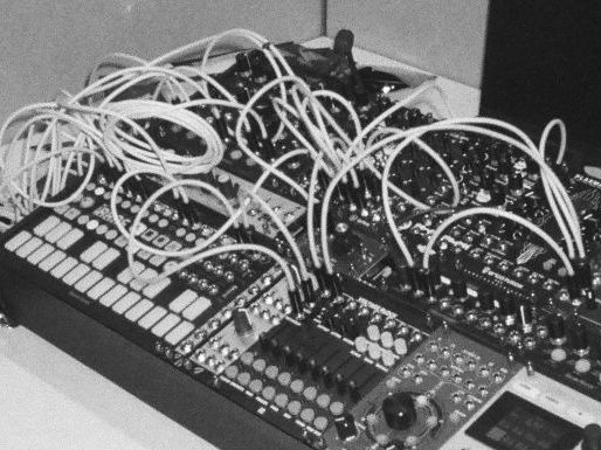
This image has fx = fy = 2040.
Question: I'd like the distance from the camera to the illuminated button row seen at x=111, y=289. Give it in m.
Answer: 2.04 m

Question: Give the depth of the spot at x=218, y=382 relative to the camera. Give it in m.
Answer: 1.92 m

Question: Under 0.85 m from the camera, the spot at x=456, y=292?
Answer: no

Question: Let me know the depth of the spot at x=374, y=414. Give it in m.
Answer: 1.86 m

Question: camera to the spot at x=547, y=305 distance pls
Give it in m.
Answer: 1.95 m

Question: What's the straight distance from the spot at x=218, y=382 over to the illuminated button row seen at x=111, y=289? Give it in m.
Answer: 0.18 m

